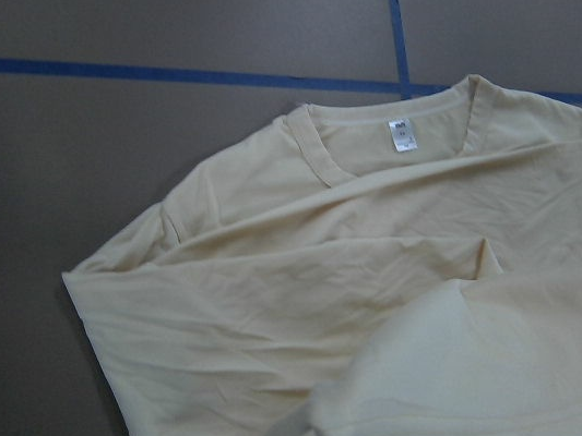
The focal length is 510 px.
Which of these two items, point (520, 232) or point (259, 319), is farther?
point (520, 232)

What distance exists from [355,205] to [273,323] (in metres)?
0.112

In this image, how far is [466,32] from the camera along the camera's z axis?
47.8 centimetres

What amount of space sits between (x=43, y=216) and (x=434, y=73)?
345mm

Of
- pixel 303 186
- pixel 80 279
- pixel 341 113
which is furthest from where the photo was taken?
pixel 341 113

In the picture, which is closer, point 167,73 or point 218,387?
point 218,387

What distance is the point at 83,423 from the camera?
31.3 centimetres

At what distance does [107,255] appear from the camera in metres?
0.332

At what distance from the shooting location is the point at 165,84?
1.263 ft

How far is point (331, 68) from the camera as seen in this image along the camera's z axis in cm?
43.0

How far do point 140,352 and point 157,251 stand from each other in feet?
0.217

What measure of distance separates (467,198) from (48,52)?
1.136 ft

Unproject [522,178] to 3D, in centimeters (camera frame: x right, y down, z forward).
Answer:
(20.4, -3.5, 44.1)

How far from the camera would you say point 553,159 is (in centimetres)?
44.8

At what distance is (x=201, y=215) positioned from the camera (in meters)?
0.357

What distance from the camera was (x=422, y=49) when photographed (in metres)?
0.464

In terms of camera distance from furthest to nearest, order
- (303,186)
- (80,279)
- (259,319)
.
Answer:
(303,186) → (259,319) → (80,279)

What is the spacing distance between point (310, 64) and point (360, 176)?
106mm

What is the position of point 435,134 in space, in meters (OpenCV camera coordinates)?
(0.124, -0.072, 0.433)

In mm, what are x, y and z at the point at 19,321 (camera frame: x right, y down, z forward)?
(-167, 63, 318)

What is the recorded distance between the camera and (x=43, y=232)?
13.21 inches

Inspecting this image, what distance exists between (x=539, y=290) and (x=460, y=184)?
0.109 m

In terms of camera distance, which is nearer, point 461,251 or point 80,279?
point 80,279
